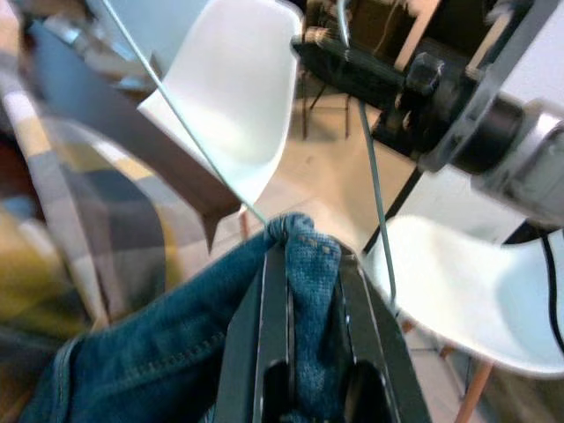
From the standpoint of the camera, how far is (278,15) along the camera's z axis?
2.996ft

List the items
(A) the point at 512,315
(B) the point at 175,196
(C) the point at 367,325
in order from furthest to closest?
(A) the point at 512,315 → (B) the point at 175,196 → (C) the point at 367,325

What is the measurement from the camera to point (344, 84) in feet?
0.634

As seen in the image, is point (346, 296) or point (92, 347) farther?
point (92, 347)

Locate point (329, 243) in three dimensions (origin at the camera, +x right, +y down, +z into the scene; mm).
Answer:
(11, 8, 86)

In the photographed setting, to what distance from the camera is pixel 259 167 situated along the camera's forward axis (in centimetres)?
92.2

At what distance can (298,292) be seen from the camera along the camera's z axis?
0.264ft

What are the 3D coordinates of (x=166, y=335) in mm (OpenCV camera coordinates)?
(-38, 41, 117)

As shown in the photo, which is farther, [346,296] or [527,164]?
[527,164]

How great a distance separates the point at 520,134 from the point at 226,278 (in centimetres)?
17.8

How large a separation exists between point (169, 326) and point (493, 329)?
882 mm

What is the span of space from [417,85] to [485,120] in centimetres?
4.3

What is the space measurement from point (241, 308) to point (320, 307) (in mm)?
17

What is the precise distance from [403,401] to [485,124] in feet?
0.567

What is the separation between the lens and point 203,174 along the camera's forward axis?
1.263 ft

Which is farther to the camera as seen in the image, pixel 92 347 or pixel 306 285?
pixel 92 347

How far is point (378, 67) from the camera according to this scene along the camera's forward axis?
0.606 feet

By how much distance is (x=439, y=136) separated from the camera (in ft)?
0.633

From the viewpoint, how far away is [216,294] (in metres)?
0.111

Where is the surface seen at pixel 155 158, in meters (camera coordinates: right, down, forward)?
(-0.135, -0.055, 0.377)

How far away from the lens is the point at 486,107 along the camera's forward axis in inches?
7.23

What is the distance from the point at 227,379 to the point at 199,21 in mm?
1016

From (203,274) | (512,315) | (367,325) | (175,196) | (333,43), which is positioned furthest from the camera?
(512,315)
